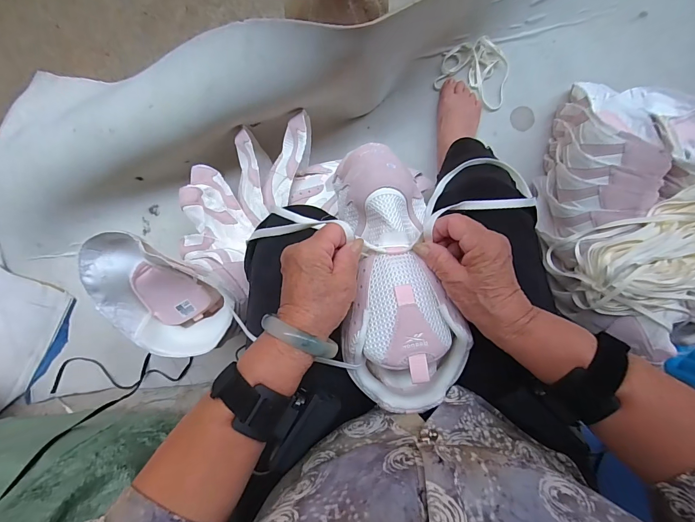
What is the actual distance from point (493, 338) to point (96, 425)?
0.657m

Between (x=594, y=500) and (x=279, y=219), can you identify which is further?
(x=279, y=219)

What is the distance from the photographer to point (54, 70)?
2.810 ft

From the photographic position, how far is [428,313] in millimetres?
314

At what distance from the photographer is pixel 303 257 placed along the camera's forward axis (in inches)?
11.14

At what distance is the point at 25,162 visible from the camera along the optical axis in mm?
747

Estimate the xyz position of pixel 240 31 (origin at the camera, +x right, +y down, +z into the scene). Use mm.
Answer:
(-165, -355, 545)

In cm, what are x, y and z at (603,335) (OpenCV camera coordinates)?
(20.0, 5.8, 27.5)

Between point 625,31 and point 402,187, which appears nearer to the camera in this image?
point 402,187

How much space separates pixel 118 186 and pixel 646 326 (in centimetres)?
100.1

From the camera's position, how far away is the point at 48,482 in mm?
489

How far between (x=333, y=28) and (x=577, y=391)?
1.710 feet

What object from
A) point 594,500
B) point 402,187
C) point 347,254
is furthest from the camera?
point 402,187

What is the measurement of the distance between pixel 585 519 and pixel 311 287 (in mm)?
219

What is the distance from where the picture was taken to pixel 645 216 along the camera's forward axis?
21.76 inches

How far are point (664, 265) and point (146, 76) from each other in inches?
36.60

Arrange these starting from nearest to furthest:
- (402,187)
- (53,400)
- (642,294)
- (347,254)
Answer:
(347,254)
(402,187)
(642,294)
(53,400)

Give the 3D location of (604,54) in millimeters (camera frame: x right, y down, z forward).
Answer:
(524, -421, 718)

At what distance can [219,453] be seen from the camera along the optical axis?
242 mm

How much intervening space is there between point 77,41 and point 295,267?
0.996m

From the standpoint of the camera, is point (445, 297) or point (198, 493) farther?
point (445, 297)

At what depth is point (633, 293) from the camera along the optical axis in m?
0.520

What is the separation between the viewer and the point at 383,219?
13.31 inches
